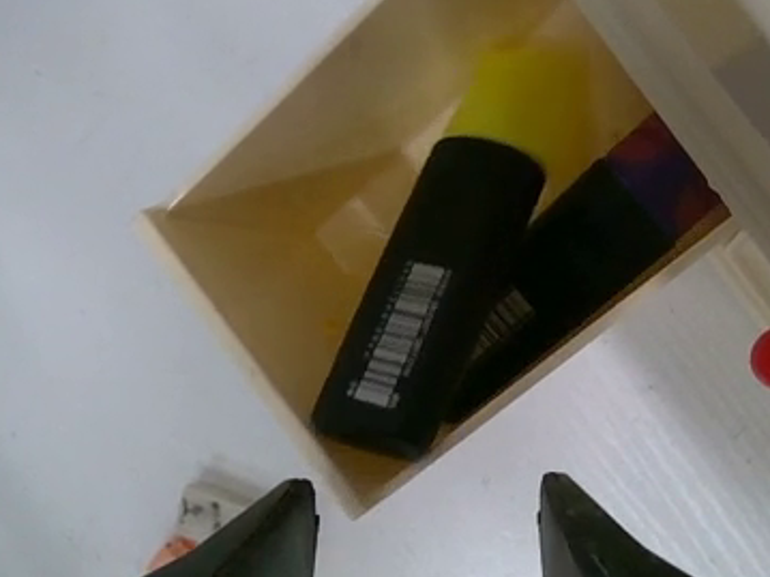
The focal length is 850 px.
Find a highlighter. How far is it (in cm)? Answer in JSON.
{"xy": [517, 131], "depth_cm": 18.9}
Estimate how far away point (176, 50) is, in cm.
32.7
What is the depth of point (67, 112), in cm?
34.2
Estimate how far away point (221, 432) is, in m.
0.339
